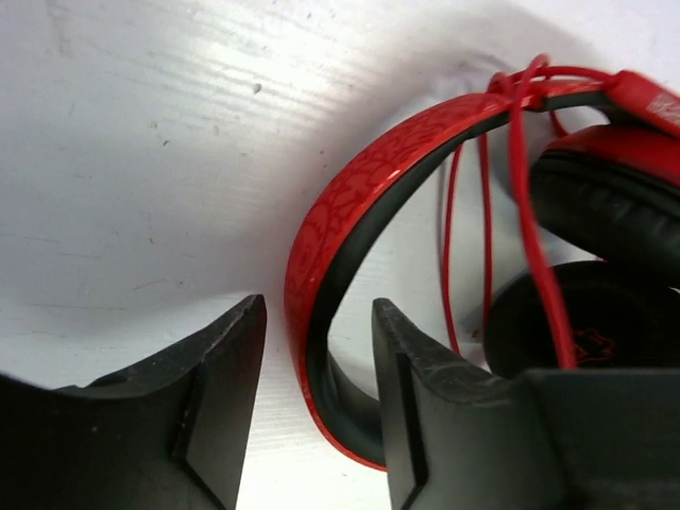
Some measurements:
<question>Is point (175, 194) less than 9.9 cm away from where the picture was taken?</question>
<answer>No</answer>
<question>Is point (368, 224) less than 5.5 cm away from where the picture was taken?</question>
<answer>No</answer>
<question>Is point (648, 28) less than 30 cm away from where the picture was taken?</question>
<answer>Yes</answer>
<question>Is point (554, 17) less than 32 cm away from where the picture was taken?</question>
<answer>Yes</answer>
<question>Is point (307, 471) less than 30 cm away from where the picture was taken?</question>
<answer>Yes</answer>
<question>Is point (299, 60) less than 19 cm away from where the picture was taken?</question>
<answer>Yes</answer>
